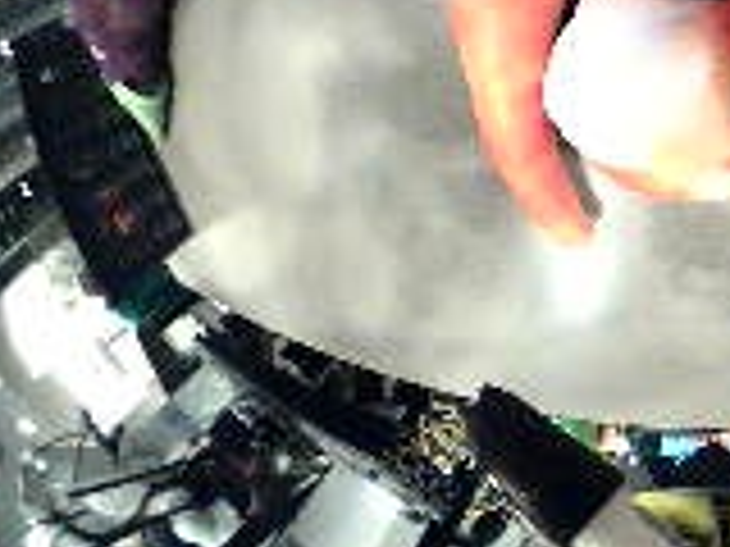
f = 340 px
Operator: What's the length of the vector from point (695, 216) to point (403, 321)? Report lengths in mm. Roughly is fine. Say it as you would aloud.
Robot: One hundred eighty-three millimetres
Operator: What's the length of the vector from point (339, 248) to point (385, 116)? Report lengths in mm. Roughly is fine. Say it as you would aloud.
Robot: One hundred five millimetres
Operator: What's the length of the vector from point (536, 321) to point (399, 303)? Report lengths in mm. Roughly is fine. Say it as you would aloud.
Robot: Eighty-nine millimetres
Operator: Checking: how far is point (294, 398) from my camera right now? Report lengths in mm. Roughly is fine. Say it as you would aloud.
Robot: Four hundred ninety-five millimetres
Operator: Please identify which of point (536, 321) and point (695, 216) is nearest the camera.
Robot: Point (695, 216)
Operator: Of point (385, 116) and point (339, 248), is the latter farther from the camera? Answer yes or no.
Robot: Yes
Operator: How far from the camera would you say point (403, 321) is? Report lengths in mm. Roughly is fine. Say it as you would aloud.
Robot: Two hundred thirty-four millimetres
